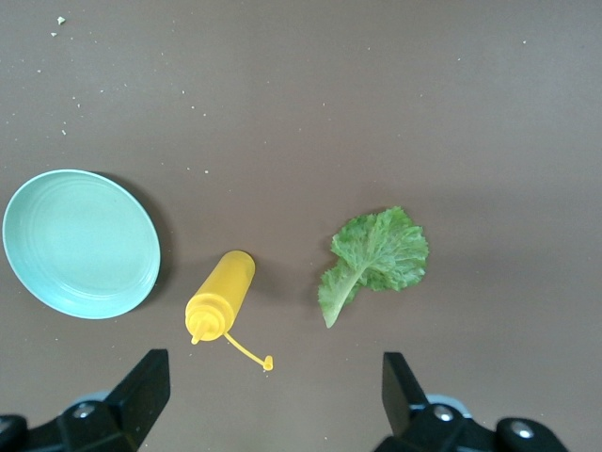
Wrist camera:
Operator: How far is the lettuce leaf from my fingertips?
Robot: roughly 312mm
Operator: Q: lateral offset of the yellow squeeze bottle from the end effector's fingertips.
Robot: 70mm to the left
Operator: Estimate how far from the lens the yellow squeeze bottle is.
Robot: roughly 335mm
